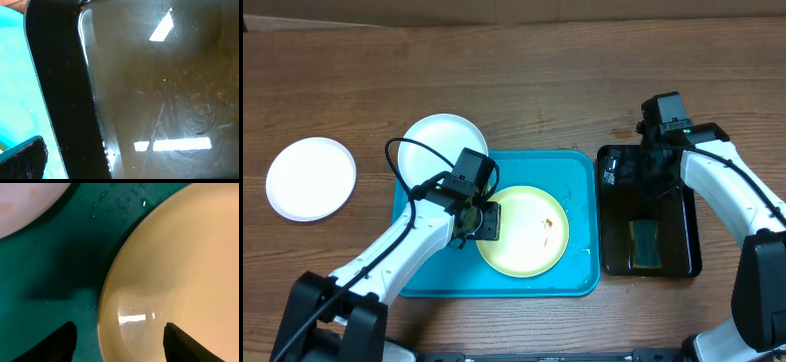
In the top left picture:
hand move to the black tray at pixel (57, 52) (mm; use signs: + is right and up and forward):
(-53, 29, 46)
